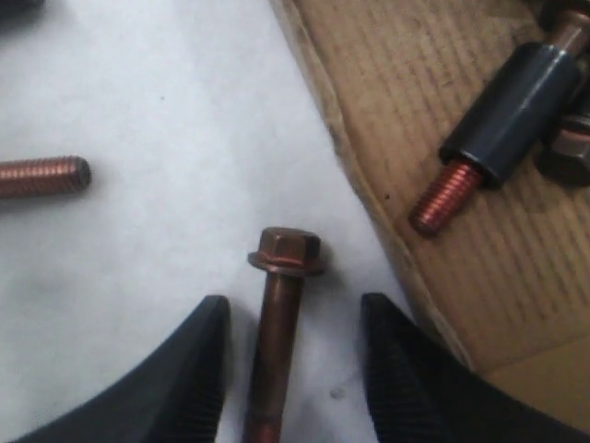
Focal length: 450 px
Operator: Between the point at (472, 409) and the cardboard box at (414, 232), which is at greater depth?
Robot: cardboard box at (414, 232)
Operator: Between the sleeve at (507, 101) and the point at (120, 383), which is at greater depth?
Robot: sleeve at (507, 101)
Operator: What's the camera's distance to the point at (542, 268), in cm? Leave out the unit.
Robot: 12
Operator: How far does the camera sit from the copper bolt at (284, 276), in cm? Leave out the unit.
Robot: 11
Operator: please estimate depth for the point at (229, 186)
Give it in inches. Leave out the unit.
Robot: 5
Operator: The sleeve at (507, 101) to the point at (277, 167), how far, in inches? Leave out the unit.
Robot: 2
